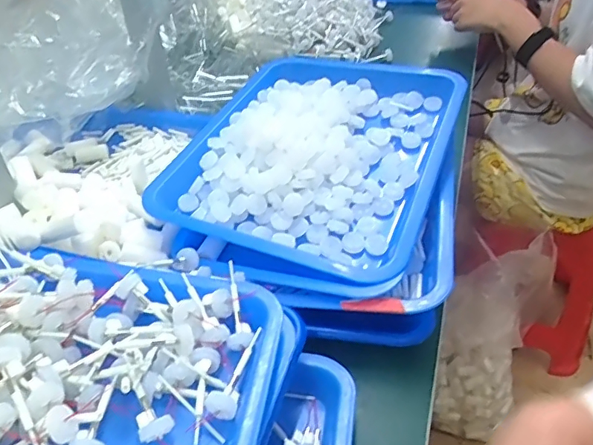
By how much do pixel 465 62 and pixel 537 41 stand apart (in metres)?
0.18

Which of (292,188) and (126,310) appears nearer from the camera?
(126,310)

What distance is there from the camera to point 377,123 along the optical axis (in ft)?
1.96

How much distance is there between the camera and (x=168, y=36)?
3.251 ft

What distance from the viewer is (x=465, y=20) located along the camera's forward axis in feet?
2.84

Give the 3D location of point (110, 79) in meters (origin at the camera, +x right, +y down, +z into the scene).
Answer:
(-0.228, -0.175, 0.617)

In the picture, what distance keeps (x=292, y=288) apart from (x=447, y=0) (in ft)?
2.42

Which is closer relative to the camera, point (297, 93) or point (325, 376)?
point (325, 376)

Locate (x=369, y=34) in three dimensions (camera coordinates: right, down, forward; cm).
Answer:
(13.5, -34.9, 93.5)

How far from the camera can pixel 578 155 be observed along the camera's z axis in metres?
0.89

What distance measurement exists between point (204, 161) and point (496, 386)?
838 mm

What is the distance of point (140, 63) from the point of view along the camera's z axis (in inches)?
25.24

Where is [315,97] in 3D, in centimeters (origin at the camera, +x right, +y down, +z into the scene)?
(2.2, -14.6, 58.6)

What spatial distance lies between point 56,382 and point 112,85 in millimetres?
415

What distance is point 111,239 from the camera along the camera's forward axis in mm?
475

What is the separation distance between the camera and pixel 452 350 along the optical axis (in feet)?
3.43

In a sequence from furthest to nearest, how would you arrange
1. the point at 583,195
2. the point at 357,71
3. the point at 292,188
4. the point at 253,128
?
the point at 583,195 → the point at 357,71 → the point at 253,128 → the point at 292,188

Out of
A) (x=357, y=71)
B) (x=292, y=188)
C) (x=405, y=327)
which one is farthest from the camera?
(x=357, y=71)

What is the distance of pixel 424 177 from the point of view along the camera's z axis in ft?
1.63

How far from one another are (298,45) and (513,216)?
1.764 feet

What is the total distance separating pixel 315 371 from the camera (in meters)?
0.39

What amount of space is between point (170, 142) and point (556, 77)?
58.2 cm

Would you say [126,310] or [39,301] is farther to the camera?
[126,310]
